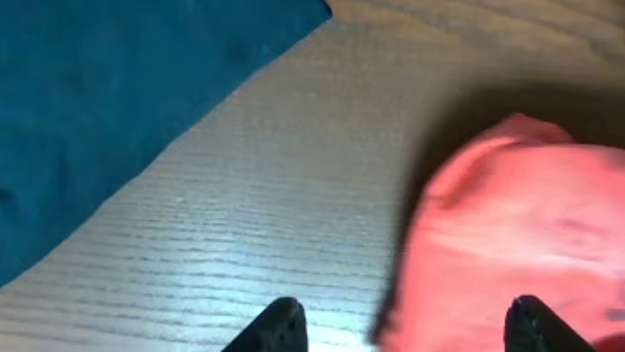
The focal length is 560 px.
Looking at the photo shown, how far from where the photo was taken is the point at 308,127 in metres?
0.316

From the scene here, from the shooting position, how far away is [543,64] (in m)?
0.314

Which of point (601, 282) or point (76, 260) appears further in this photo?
point (76, 260)

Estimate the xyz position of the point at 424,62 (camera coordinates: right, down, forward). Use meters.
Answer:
(0.065, -0.065, 0.312)

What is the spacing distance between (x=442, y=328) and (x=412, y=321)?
1.6cm

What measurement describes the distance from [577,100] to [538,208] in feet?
0.312

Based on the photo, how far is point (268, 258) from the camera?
0.328m

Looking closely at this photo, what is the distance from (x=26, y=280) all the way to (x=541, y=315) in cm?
30.7

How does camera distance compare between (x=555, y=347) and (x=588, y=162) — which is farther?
(x=588, y=162)

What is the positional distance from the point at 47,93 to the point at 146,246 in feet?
0.367

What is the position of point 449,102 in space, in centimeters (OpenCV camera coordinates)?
(8.0, -4.3, 31.6)

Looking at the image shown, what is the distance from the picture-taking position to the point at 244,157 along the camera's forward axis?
31.8 cm

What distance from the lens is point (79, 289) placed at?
1.074ft

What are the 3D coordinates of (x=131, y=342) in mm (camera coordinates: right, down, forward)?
(-96, 90, 333)

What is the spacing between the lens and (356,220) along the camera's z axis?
1.069ft

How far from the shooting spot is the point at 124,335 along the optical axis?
33.3 cm

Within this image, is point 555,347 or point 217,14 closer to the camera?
point 555,347

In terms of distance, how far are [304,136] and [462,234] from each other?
0.336 feet

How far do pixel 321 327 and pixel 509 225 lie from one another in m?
0.127

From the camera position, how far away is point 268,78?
31.1cm

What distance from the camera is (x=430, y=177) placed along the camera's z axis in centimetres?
32.3

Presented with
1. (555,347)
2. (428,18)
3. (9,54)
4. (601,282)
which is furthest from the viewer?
(428,18)

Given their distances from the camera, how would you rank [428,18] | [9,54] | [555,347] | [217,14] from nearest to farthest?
1. [555,347]
2. [9,54]
3. [217,14]
4. [428,18]
